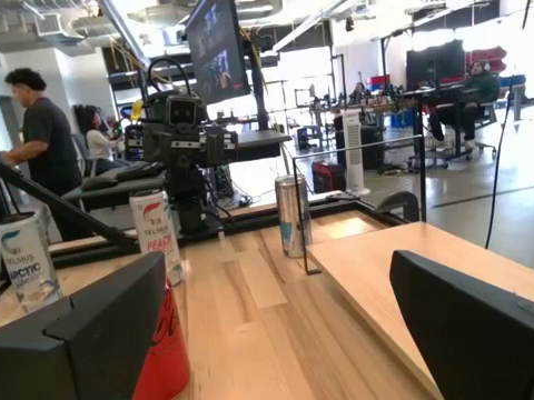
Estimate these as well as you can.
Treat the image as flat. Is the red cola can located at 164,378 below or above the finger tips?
In the image, the red cola can located at 164,378 is below the finger tips.
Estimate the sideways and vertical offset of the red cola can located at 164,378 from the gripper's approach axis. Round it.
The gripper should go 0.09 m left and 0.21 m down.
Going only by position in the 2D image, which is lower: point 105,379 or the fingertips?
In the 2D image, point 105,379 appears lower than the fingertips.
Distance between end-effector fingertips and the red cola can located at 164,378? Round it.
My estimate: 0.27 m.
